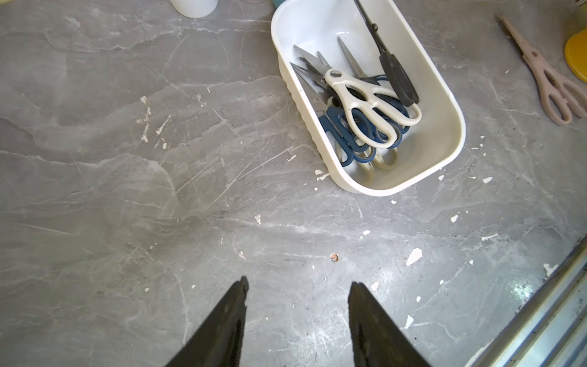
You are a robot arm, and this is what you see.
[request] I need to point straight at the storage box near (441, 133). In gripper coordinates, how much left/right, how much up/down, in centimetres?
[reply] In the gripper's frame, pointing the fingers straight at the storage box near (441, 133) calls for a shift of 17.4 centimetres right and 2.3 centimetres up.
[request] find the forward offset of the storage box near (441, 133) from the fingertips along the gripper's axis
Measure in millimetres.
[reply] That'd be 177 millimetres.
